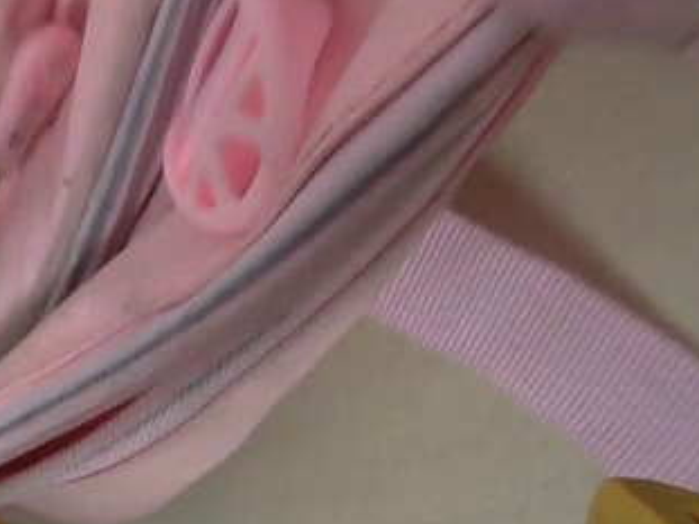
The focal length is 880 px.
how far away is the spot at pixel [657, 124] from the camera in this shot 13.6 cm
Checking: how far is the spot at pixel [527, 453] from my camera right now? 16.1 cm
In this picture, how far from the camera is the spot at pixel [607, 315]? 14.7 cm
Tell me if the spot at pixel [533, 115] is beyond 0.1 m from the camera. Yes
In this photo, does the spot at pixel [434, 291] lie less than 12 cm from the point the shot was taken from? No
